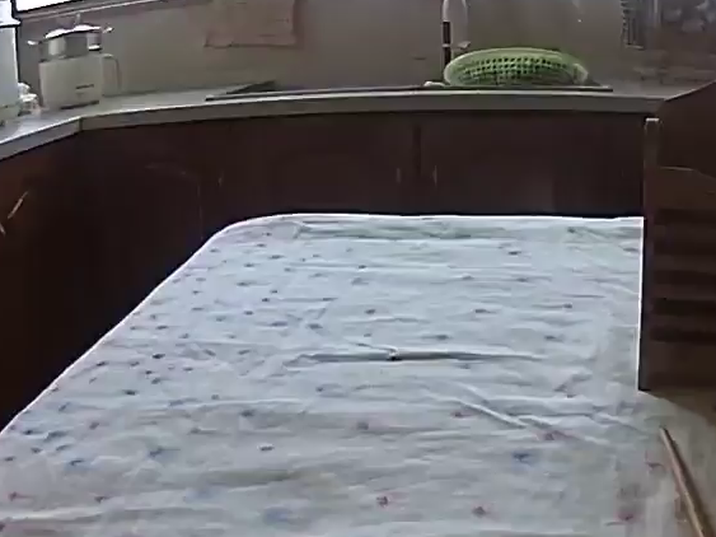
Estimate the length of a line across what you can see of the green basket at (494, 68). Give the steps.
Actual size ≈ 27.7 cm
Edges: (445, 68), (584, 68)
Apparent size = 584 − 445 = 139 px
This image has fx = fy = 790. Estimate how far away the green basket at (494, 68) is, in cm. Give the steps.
Distance from the camera = focal length × actual size ÷ apparent size = 790 × 27.7 ÷ 139 = 157.4 cm
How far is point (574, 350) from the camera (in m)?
0.445
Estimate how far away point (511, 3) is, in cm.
177.9
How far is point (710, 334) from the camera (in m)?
0.385
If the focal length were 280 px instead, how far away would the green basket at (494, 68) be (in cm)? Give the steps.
Distance from the camera = focal length × actual size ÷ apparent size = 280 × 27.7 ÷ 139 = 55.8 cm
